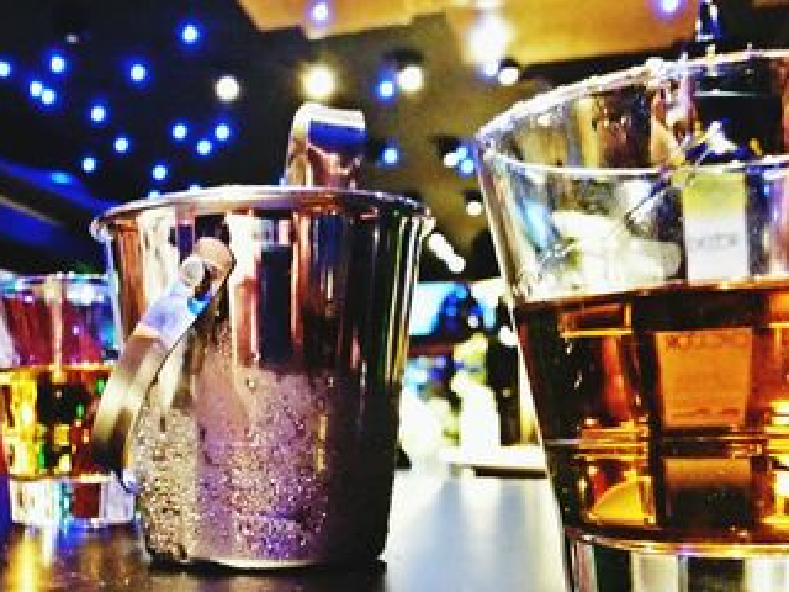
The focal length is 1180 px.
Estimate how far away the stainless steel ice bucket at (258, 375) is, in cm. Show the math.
Endpoints: (251, 184), (251, 569)
Actual size ≈ 16.2 cm
Size in the image = 569 - 184 = 385 px
Distance = focal length × actual size / size in the image = 1180 × 16.2 / 385 = 49.7 cm
